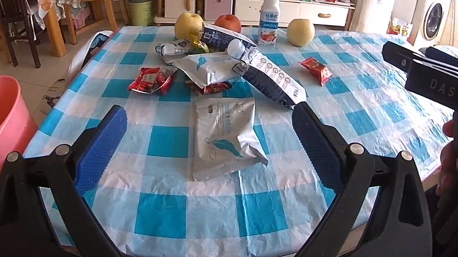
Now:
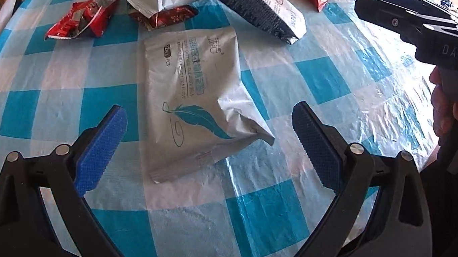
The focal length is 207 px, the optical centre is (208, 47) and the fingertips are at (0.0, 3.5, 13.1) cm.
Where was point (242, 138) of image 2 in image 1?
[249, 158]
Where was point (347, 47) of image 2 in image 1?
[339, 111]
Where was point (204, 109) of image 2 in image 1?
[229, 141]
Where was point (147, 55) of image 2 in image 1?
[197, 110]
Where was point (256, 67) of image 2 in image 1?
[266, 124]
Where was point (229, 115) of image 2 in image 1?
[242, 144]
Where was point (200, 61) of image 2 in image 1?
[230, 117]
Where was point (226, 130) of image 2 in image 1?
[240, 152]
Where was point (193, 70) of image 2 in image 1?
[225, 122]
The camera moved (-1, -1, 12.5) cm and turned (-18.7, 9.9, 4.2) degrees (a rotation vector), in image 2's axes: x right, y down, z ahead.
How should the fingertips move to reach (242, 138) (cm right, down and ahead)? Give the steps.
In image 1: (249, 158)
Lens distortion: too large to triangulate
Depth by eye ≈ 13.0 cm
Right of the camera ≈ 2.3 cm
Down from the camera ≈ 6.2 cm
From the fingertips = (right, down, depth) - fingertips = (2.3, 6.2, 13.0) - (0.0, 3.5, 13.1) = (2.3, 2.7, -0.1) cm
Would the fingertips close on that exact spot? no
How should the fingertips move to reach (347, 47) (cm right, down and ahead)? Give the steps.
In image 1: (339, 111)
Lens distortion: too large to triangulate
Depth by eye ≈ 24.2 cm
Right of the camera ≈ 19.5 cm
Down from the camera ≈ -0.1 cm
From the fingertips = (right, down, depth) - fingertips = (19.5, -0.1, 24.2) - (0.0, 3.5, 13.1) = (19.5, -3.6, 11.1) cm
Would the fingertips close on that exact spot? no
